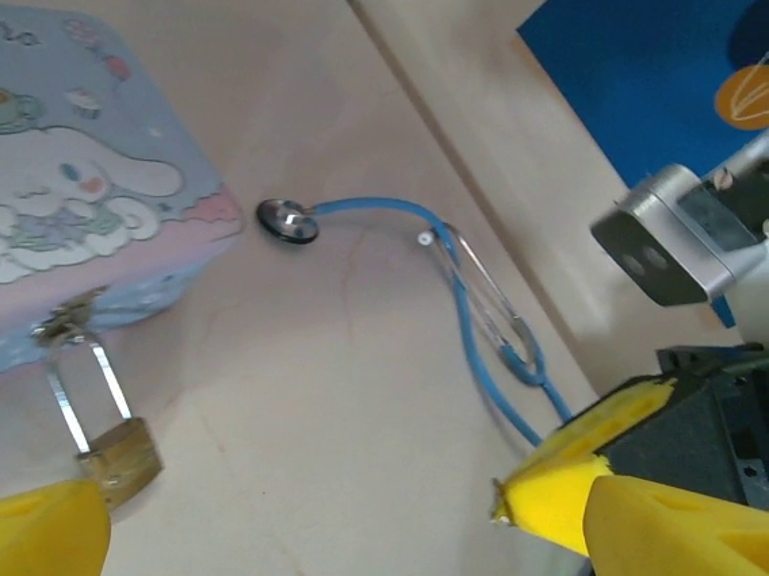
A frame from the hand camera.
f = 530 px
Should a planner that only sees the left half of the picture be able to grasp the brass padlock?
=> yes
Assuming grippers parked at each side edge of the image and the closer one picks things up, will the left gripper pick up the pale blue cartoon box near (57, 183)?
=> yes
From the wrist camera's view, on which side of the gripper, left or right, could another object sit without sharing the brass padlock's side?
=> right
